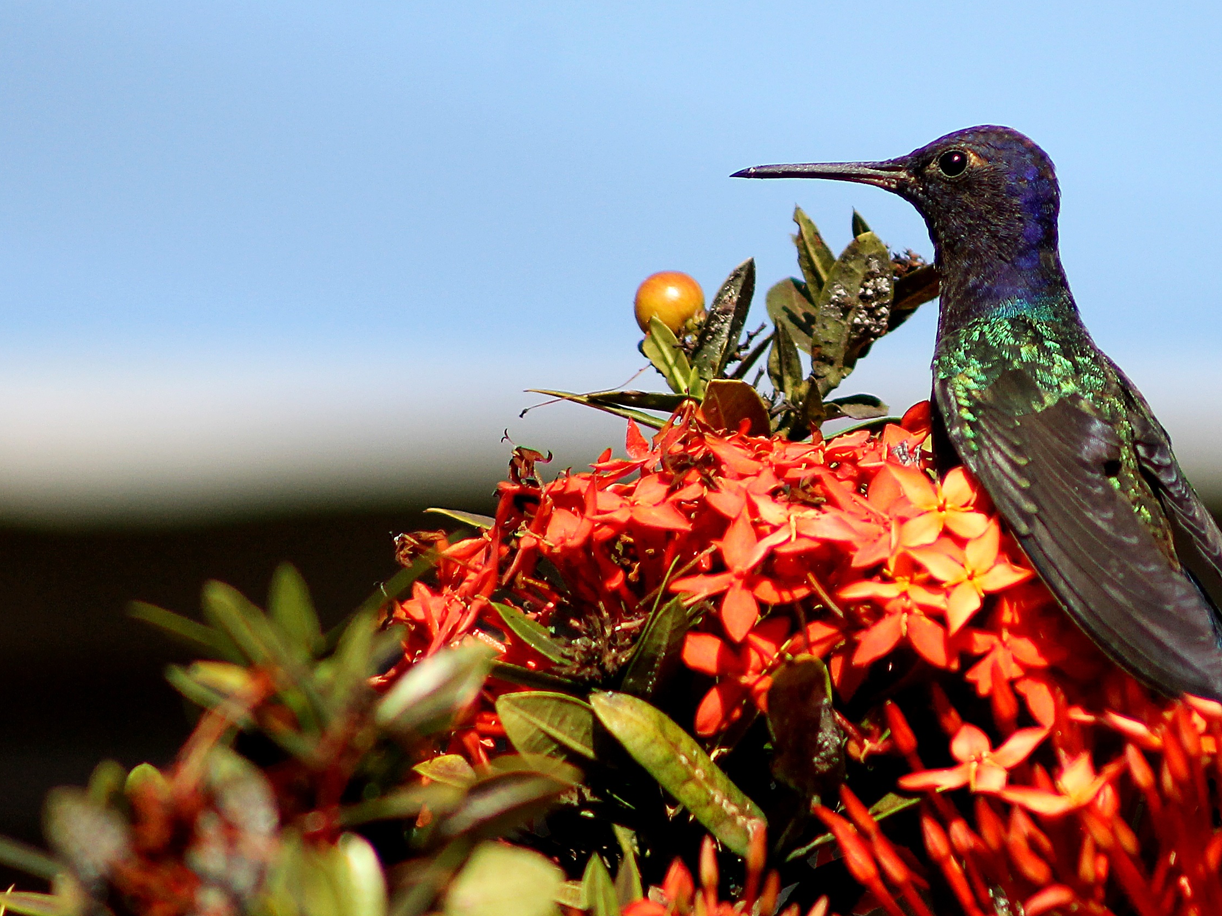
Please compute the straight-line distance between the red ixora flower cluster at x=764, y=570 and the hummingbird at x=1066, y=430. Use centimeters. A rough figure will do. Tell me briefly.
Answer: Roughly 6 centimeters.
What's the difference between how far the spot at x=46, y=569 is and how far the hummingbird at x=1066, y=430 is from the camera (centimeters)? A rough figure will do. Tell me briefly.
Answer: Roughly 14 centimeters.
Can you estimate how far the green leaf at x=681, y=767 is from the spot at x=168, y=511 (centimeters)? A rough figure will do. Tell me briefly.
Answer: Best guess: 23 centimeters.
Say the depth of the green leaf at x=681, y=767. Use centimeters. A rough figure will do. Tell me briefly.
Answer: Roughly 24 centimeters.
How far away from the viewer does the red ixora flower cluster at x=764, y=570 sit (centimeters)? A rough figure will do. Tell me briefly.
Answer: Approximately 26 centimeters.
What is the depth value of the spot at x=463, y=579 (centimeters)? A rough figure will do. Tell me briefly.
Answer: Somewhere near 28 centimeters.
